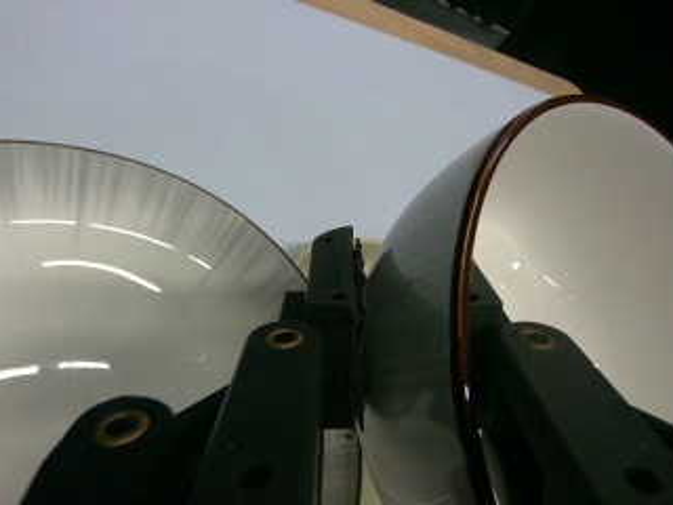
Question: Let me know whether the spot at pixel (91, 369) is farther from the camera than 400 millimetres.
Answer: no

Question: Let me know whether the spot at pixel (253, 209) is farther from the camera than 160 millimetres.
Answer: yes

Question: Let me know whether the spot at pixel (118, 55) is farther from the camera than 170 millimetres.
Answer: yes

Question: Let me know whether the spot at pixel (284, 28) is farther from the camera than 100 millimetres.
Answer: yes

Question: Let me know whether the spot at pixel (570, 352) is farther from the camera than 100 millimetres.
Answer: no

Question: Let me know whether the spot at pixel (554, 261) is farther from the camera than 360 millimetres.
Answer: no

